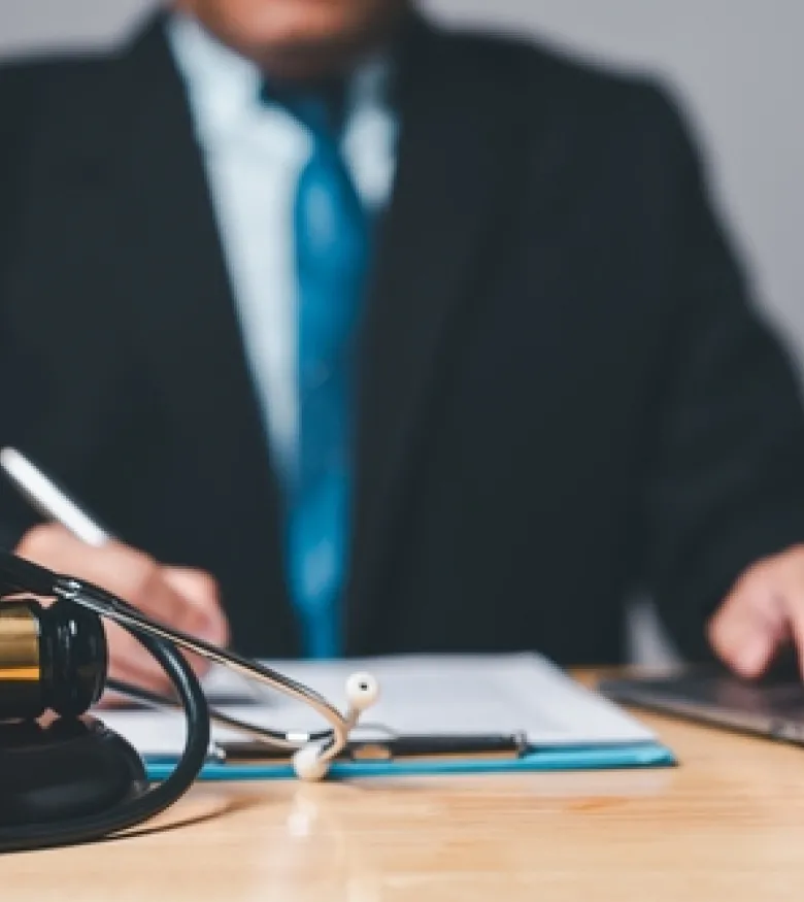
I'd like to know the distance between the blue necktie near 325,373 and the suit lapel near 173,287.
Approximately 0.11 meters.
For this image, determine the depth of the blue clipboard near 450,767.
Approximately 0.89 meters.
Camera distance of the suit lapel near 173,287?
Approximately 1.39 meters.
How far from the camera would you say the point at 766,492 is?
Approximately 1.33 meters.
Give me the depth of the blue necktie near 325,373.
Approximately 1.38 meters.
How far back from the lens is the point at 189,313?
Approximately 1.38 meters.
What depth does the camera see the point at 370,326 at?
Approximately 1.38 meters.
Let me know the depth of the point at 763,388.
Approximately 1.40 meters.
